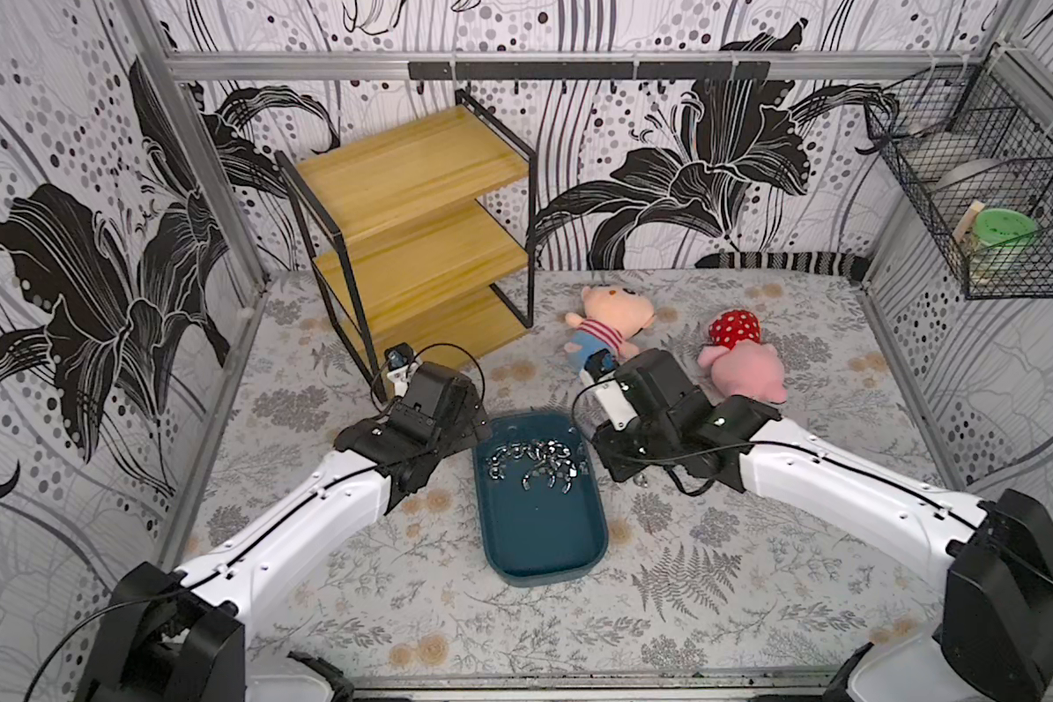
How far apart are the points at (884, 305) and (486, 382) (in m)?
0.785
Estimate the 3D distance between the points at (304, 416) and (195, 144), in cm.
46.3
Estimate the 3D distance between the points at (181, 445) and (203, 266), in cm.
29.8
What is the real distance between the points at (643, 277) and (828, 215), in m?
0.352
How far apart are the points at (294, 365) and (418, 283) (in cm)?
28.9
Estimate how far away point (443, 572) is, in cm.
88.1
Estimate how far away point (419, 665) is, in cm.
80.6
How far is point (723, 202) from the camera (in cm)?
115.9
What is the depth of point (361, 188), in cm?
86.8
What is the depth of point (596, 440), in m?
0.745
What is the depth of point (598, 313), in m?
1.080
